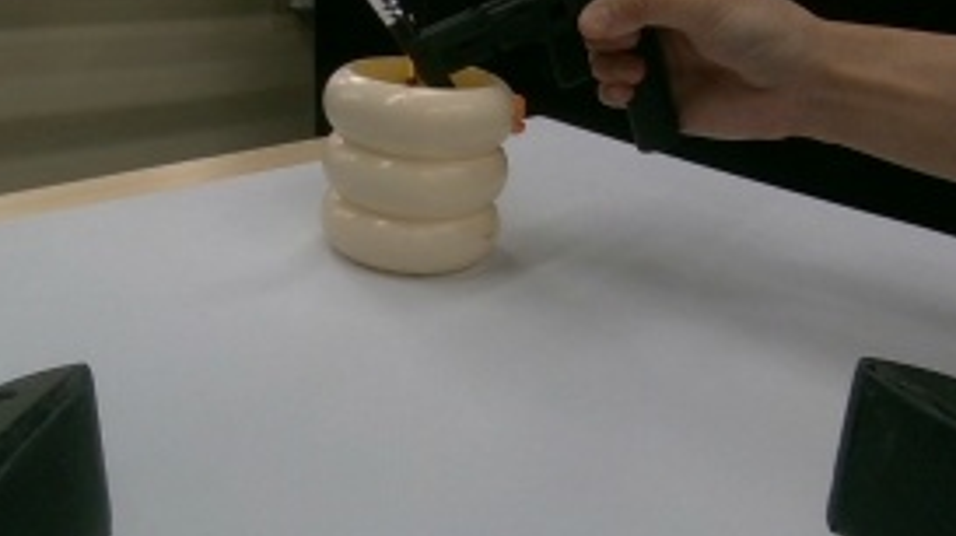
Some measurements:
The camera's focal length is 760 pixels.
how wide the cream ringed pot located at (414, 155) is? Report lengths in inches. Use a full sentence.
The cream ringed pot located at (414, 155) has a width of 3.8 in.

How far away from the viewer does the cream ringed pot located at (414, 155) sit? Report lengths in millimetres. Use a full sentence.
In this image, the depth of the cream ringed pot located at (414, 155) is roughly 377 mm.

